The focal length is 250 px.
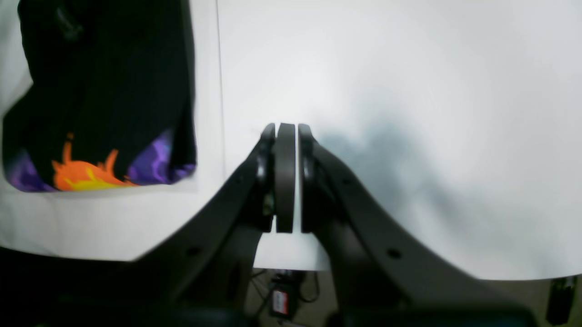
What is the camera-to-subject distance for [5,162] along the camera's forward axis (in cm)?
28.0

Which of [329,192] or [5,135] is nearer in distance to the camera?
[329,192]

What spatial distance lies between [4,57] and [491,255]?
57.3cm

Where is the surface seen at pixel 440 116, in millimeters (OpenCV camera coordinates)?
(112, -35, 187)

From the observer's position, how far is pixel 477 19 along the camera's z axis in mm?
180

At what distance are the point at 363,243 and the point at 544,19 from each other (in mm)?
227

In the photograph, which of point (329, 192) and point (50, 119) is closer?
point (329, 192)

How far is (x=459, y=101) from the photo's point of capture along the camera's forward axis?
0.184 m

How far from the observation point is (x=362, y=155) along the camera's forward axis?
0.203 metres

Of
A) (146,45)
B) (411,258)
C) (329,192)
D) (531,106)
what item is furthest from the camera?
(146,45)

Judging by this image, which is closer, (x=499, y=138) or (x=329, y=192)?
(x=329, y=192)

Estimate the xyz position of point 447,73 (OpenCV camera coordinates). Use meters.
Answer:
(0.116, -0.068, 0.186)

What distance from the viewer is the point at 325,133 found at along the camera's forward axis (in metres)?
0.210

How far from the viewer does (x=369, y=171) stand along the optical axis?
0.201 metres

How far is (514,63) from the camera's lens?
17.5 centimetres

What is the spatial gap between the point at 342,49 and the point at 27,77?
378mm

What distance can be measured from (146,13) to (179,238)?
0.275m

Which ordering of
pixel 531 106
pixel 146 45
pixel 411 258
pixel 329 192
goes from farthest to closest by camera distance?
pixel 146 45
pixel 531 106
pixel 329 192
pixel 411 258

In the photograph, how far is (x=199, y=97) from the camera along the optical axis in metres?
0.239

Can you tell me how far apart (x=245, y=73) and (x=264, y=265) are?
175mm

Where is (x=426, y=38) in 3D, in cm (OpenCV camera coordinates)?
(10.3, -9.6, 18.9)

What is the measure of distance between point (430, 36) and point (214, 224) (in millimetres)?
209

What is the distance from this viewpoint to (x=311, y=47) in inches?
8.34
